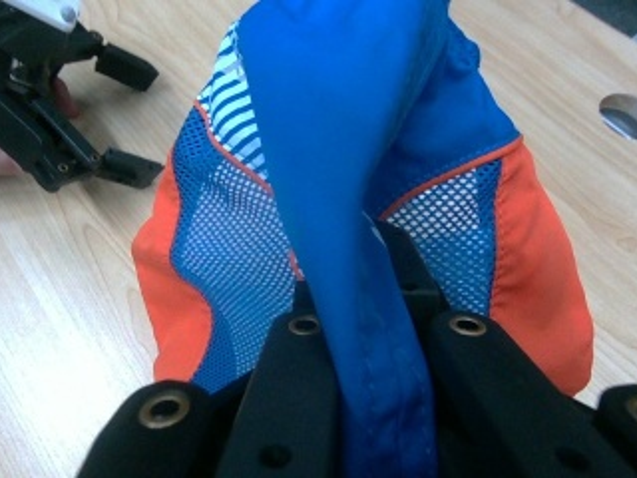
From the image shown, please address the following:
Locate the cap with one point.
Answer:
(335, 150)

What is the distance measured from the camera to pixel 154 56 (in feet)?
1.187

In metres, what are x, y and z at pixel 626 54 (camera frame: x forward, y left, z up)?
(0.387, -0.277, 0.166)

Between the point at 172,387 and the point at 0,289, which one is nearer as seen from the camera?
the point at 172,387

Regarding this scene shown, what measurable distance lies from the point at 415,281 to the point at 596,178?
1.020ft

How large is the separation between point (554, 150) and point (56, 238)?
36.6 centimetres

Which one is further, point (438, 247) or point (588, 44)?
point (588, 44)

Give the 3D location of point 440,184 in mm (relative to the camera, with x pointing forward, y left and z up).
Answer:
(119, -34, 15)

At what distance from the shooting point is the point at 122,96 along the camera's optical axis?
341 mm

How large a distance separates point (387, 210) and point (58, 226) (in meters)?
0.252

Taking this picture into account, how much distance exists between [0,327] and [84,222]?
0.079 m

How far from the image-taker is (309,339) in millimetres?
73

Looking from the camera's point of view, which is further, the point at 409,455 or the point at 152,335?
the point at 152,335

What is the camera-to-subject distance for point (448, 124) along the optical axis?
119 millimetres

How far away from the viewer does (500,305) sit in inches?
4.58

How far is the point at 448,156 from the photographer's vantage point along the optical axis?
11.8 centimetres

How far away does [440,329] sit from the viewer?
0.238 ft

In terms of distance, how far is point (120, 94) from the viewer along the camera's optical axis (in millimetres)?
342
